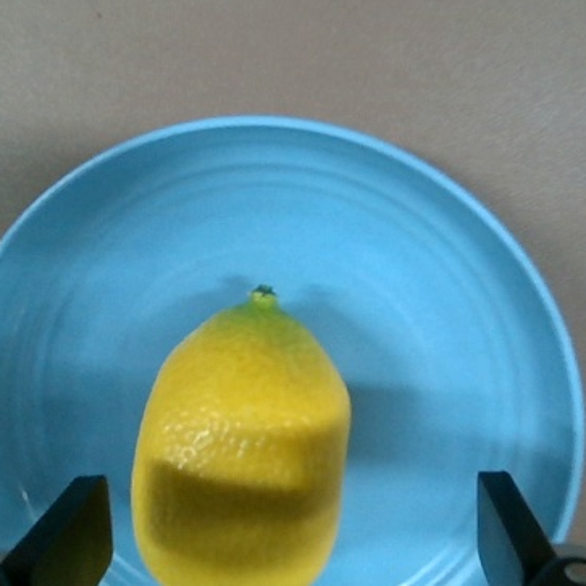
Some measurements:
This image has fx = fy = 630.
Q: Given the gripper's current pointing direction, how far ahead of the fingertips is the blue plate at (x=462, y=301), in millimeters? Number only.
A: 36
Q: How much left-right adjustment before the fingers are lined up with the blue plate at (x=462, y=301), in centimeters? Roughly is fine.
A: right: 5
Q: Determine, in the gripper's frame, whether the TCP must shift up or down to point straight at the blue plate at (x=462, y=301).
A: up
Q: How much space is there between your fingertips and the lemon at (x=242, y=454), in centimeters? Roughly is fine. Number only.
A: 2
